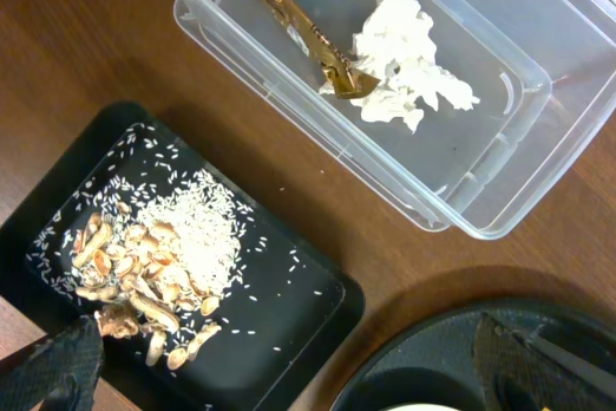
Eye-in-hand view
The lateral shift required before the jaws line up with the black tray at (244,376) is 4.2 cm left.
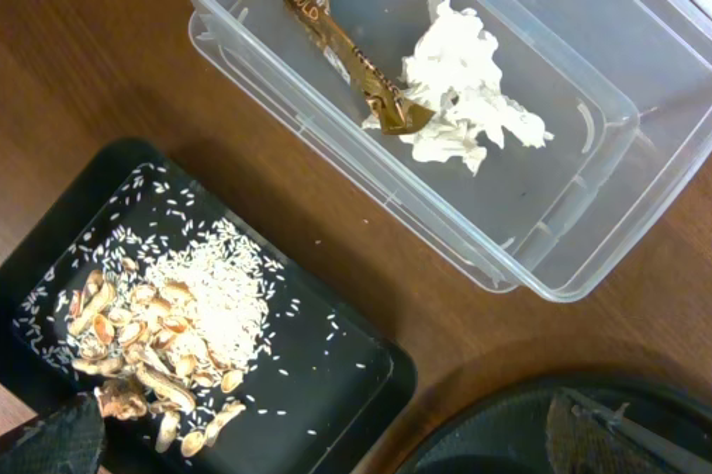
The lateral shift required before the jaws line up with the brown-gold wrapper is 5.3 cm right.
